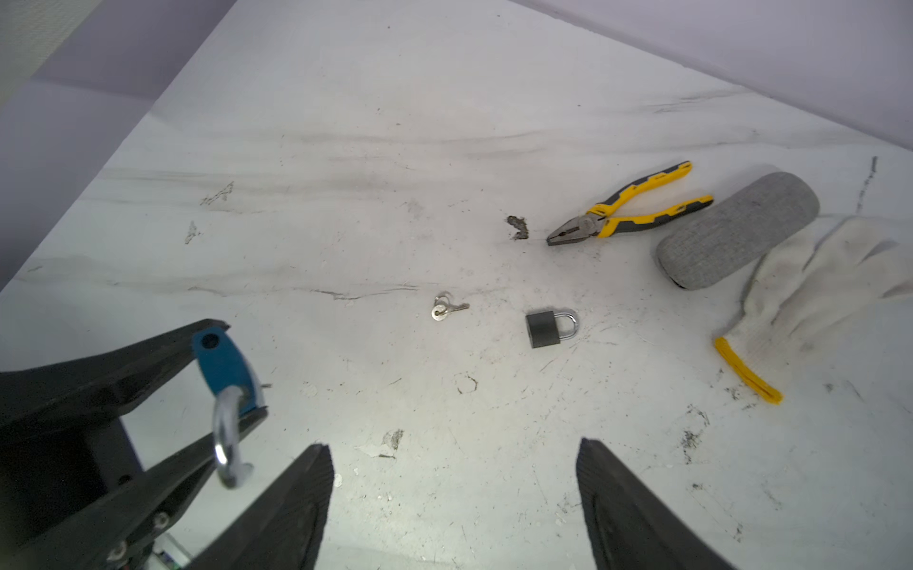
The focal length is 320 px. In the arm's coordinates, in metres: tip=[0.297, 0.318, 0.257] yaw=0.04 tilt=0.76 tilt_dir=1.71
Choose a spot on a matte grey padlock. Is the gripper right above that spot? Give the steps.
Matte grey padlock: at (540, 321)
Where the gripper would land: (470, 400)
Error right in the image: about 0.073 m
Error up in the image: about 0.070 m
Image right, in the arm's axes = (cos(yaw), sin(yaw)) = (cos(0.04), sin(0.04)) = (0.999, 0.040)
Image up, in the arm's axes = (-sin(yaw), cos(yaw)) = (-0.040, 0.999)
Move = error right * image right + error up * image up = 0.073 * (0.999, 0.040) + 0.070 * (-0.040, 0.999) = (0.070, 0.073) m
New position = tip + move = (0.297, 0.318) + (0.070, 0.073) = (0.367, 0.391) m
Distance to move = sqrt(0.070^2 + 0.073^2) = 0.101 m
Lined up (within 0.02 m)? 0.101 >= 0.02, so no
